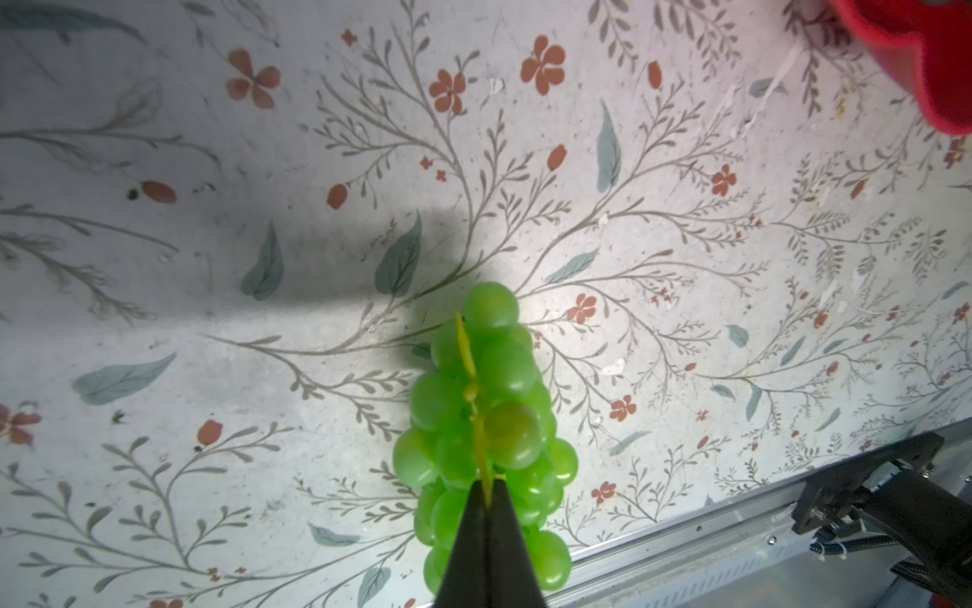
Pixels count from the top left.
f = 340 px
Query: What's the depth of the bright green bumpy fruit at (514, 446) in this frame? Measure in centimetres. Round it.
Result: 10 centimetres.
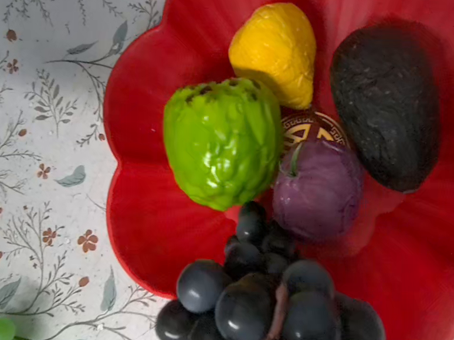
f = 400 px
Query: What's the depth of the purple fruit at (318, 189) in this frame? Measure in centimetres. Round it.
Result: 21 centimetres.
